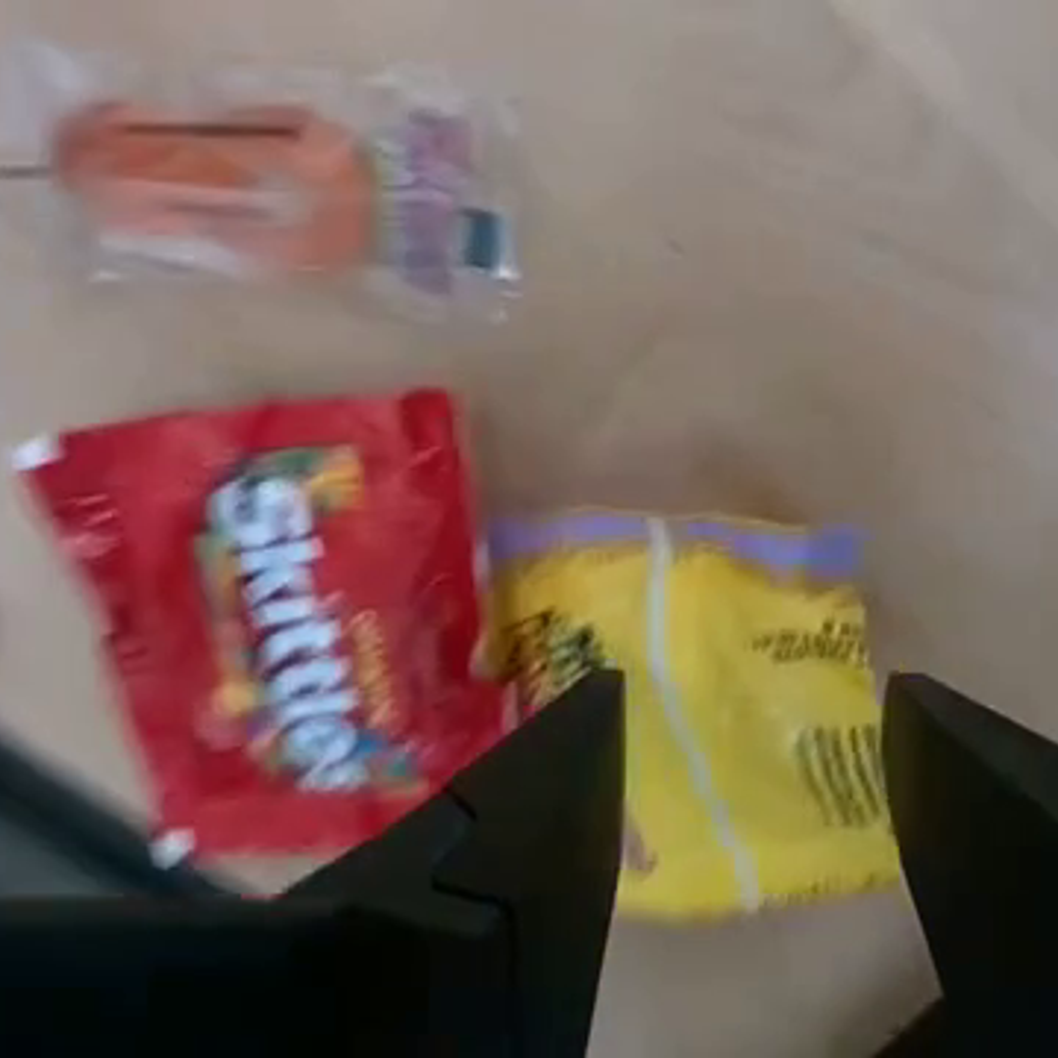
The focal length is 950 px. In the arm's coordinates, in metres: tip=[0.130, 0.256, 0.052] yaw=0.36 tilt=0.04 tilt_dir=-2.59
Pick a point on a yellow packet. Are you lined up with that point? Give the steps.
Yellow packet: at (724, 733)
Where the gripper would land: (745, 570)
Offset right in the picture ≈ -0.003 m
Offset up in the picture ≈ -0.027 m
Picture right, in the arm's axes = (cos(yaw), sin(yaw)) = (cos(0.36), sin(0.36)) = (0.936, 0.352)
Picture up, in the arm's axes = (-sin(yaw), cos(yaw)) = (-0.352, 0.936)
Move = offset right * picture right + offset up * picture up = -0.003 * (0.936, 0.352) + (-0.027) * (-0.352, 0.936) = (0.007, -0.026) m
Goal = tip + move = (0.130, 0.256) + (0.007, -0.026) = (0.137, 0.230) m
Distance to move = sqrt(0.007^2 + (-0.026)^2) = 0.027 m
Lined up (within 0.02 m)? 0.027 >= 0.02, so no
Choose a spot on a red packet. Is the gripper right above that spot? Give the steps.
Red packet: at (283, 615)
Where the gripper would land: (745, 570)
Offset right in the picture ≈ -0.074 m
Offset up in the picture ≈ -0.011 m
Picture right, in the arm's axes = (cos(yaw), sin(yaw)) = (cos(0.36), sin(0.36)) = (0.936, 0.352)
Picture up, in the arm's axes = (-sin(yaw), cos(yaw)) = (-0.352, 0.936)
Move = offset right * picture right + offset up * picture up = -0.074 * (0.936, 0.352) + (-0.011) * (-0.352, 0.936) = (-0.065, -0.036) m
Goal = tip + move = (0.130, 0.256) + (-0.065, -0.036) = (0.065, 0.220) m
Distance to move = sqrt((-0.065)^2 + (-0.036)^2) = 0.074 m
Lined up (within 0.02 m)? 0.074 >= 0.02, so no
